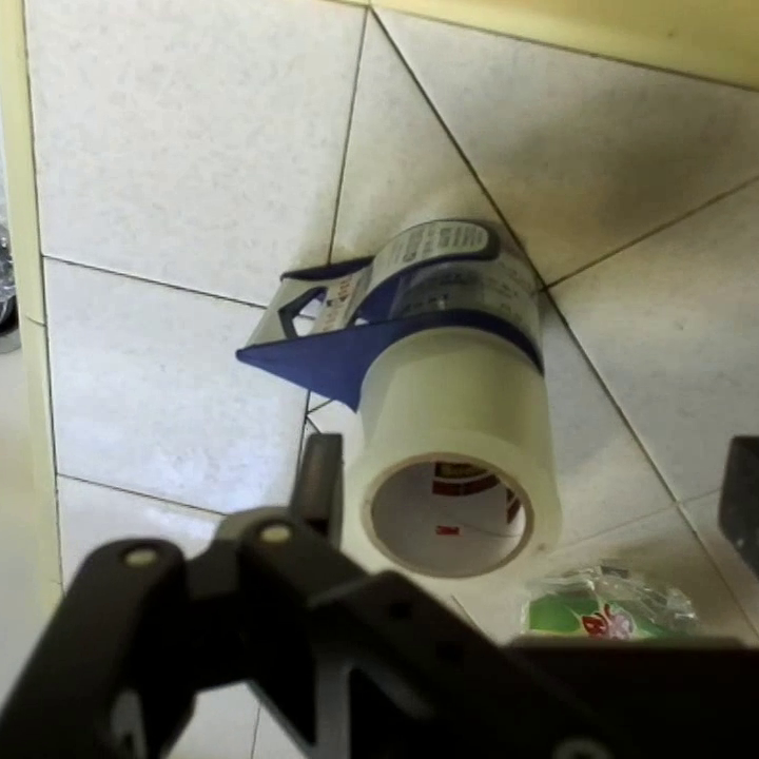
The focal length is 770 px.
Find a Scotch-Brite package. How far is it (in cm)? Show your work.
Pixel: (597, 602)
Endpoints: (531, 597), (691, 607)
Apparent size = √((691 − 531)² + (607 − 597)²) = 160 px
Actual size ≈ 6.3 cm
Distance = focal length × actual size / apparent size = 770 × 6.3 / 160 = 30.3 cm
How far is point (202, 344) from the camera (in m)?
0.306
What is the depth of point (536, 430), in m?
0.200
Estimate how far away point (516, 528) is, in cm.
20.1
